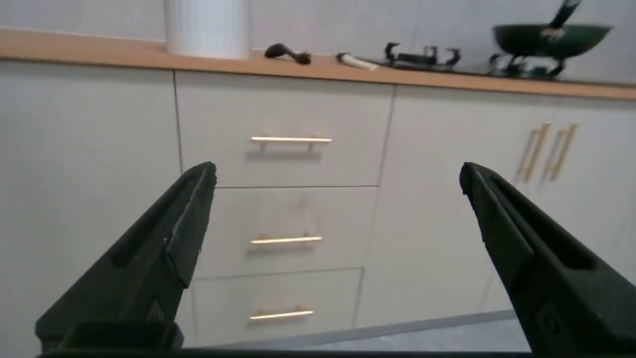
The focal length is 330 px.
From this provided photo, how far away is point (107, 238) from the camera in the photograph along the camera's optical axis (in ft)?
2.095

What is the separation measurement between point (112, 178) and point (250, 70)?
32.0 cm

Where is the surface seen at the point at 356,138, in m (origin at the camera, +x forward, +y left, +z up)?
(0.668, -0.082, 0.080)

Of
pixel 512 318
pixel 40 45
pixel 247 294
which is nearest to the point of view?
pixel 40 45

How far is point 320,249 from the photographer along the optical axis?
0.775 meters

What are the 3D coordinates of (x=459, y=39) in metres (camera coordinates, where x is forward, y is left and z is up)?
(1.214, -0.537, 0.519)

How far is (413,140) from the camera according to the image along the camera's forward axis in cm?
70.4

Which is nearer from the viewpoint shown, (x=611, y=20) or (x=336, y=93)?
(x=336, y=93)

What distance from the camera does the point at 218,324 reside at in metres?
0.805

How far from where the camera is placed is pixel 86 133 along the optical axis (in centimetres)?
54.6

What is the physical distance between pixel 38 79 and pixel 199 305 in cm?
54.9

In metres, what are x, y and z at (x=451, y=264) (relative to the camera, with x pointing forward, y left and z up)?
(0.913, -0.381, -0.243)

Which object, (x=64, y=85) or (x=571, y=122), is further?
(x=571, y=122)

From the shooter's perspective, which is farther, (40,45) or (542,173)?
(542,173)

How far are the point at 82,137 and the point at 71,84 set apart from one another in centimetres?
8.9

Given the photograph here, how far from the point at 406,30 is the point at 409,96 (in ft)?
2.076

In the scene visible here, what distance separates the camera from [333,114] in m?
0.633

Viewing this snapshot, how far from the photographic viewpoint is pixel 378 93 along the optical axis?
638 millimetres

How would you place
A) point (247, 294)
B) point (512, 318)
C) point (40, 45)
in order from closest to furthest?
point (40, 45), point (247, 294), point (512, 318)

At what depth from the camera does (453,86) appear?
661 millimetres

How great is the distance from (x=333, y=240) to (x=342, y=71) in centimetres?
38.7

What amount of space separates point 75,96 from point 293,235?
1.571 feet

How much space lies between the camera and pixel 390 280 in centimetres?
88.4
